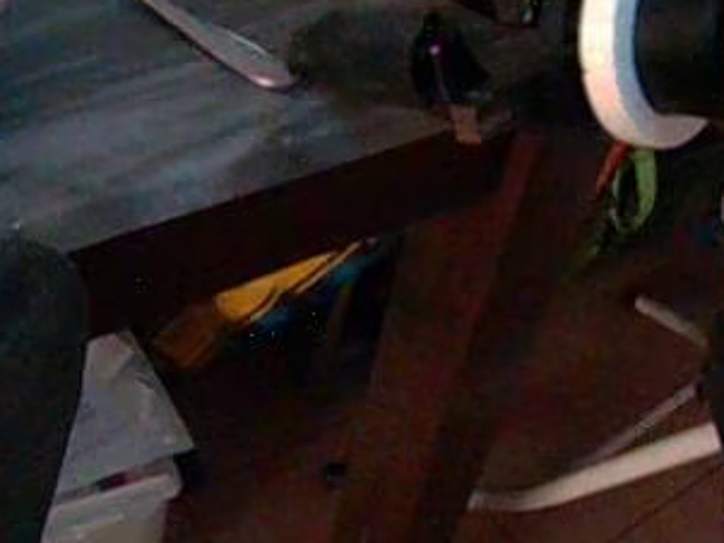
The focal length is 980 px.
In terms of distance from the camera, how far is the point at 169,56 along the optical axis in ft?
1.06

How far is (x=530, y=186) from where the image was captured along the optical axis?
1.476 feet

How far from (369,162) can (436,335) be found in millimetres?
237

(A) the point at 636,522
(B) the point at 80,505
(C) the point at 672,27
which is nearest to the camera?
(C) the point at 672,27

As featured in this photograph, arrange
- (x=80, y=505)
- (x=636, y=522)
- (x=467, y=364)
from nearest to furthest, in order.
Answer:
(x=467, y=364), (x=80, y=505), (x=636, y=522)

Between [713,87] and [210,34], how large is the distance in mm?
178

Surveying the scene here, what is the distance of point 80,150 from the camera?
279mm

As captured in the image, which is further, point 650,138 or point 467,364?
point 467,364

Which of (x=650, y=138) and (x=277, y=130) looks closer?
(x=650, y=138)

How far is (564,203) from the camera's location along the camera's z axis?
479 millimetres

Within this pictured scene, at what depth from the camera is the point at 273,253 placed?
32.2 centimetres

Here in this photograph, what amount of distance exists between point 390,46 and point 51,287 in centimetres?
20.2

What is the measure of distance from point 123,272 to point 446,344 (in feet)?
0.93

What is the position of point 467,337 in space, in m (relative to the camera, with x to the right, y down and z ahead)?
(0.056, 0.035, 0.521)

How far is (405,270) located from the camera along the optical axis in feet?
1.78

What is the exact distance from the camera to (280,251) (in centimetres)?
32.3

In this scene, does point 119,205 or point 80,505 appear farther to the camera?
point 80,505

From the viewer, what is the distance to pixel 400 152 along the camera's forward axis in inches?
12.98

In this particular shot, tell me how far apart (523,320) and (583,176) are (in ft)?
0.34

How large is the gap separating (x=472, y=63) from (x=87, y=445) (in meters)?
0.58

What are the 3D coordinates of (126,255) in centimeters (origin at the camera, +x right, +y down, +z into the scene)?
(-6.8, -0.5, 27.9)

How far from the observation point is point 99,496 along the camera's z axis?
2.422ft

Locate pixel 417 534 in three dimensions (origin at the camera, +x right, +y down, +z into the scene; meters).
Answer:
(0.037, 0.179, 0.668)
